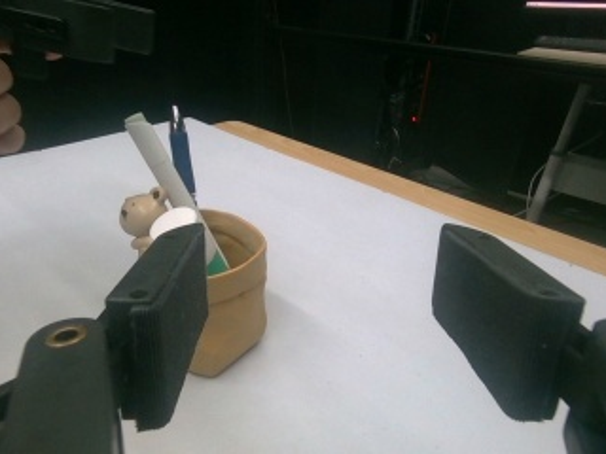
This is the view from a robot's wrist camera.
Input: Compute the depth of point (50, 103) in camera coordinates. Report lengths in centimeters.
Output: 108.9 centimeters
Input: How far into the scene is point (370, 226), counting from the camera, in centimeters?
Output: 42.5 centimeters
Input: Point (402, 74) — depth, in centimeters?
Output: 205.9 centimeters
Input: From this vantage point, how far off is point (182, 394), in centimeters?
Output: 23.7 centimeters
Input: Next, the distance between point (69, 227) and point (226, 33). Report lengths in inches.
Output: 50.3 inches
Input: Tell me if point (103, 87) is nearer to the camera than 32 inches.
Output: no
